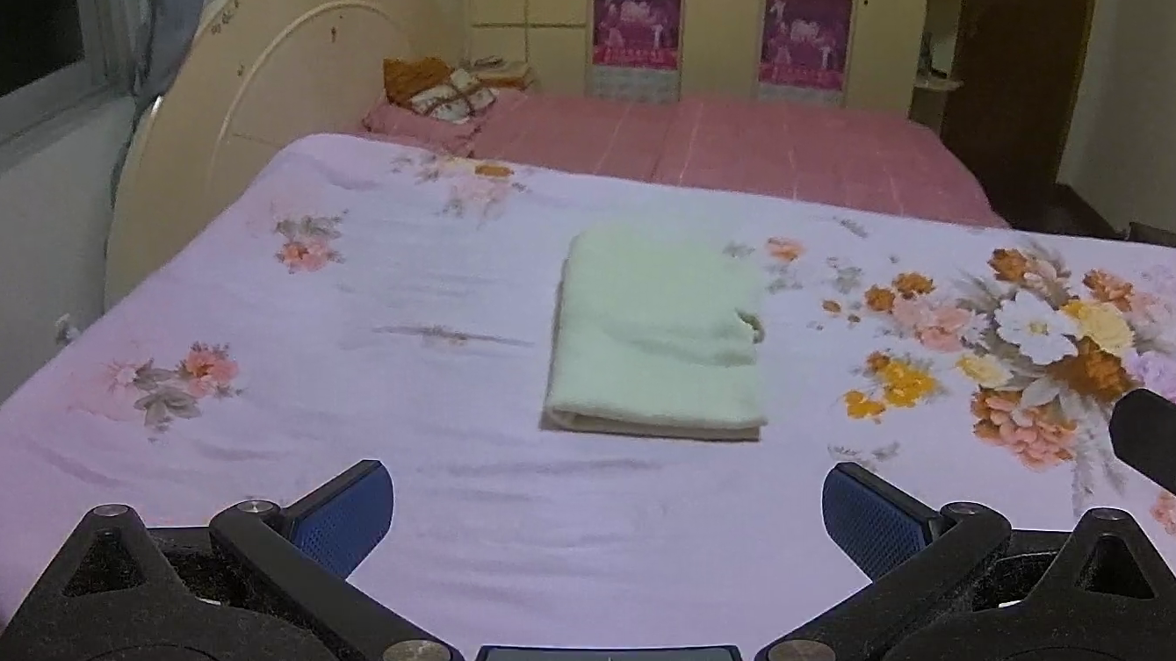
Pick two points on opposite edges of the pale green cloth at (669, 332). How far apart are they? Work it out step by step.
Actual span ~ 20.1 cm
Edges: (555, 323), (758, 339)
Span in pixels = sqrt((758 - 555)**2 + (339 - 323)**2) = 204 px
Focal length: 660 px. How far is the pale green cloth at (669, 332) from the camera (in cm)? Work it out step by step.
Depth = focal length * actual span / span in pixels = 660 * 20.1 / 204 = 65.0 cm
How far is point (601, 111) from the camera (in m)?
2.25
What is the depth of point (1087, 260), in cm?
82.6
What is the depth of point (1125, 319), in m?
0.70
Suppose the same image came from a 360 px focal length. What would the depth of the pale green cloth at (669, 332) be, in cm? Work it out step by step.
Depth = focal length * actual span / span in pixels = 360 * 20.1 / 204 = 35.5 cm
